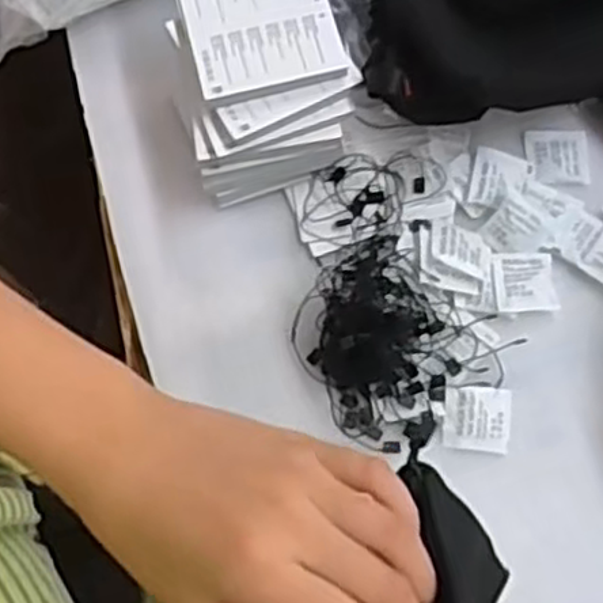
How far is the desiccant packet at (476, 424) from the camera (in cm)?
54.5
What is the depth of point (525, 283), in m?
0.576
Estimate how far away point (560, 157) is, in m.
0.609
